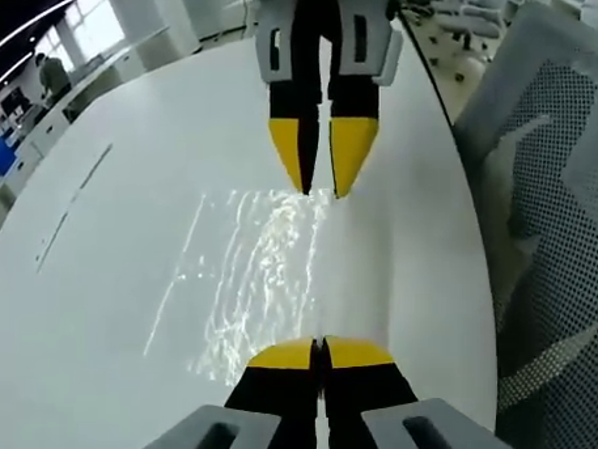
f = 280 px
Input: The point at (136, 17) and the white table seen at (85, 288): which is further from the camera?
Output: the point at (136, 17)
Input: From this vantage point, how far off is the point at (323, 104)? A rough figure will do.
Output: 331 mm
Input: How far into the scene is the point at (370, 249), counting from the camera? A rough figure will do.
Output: 198 mm
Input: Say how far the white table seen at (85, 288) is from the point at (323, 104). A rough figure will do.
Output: 374 mm
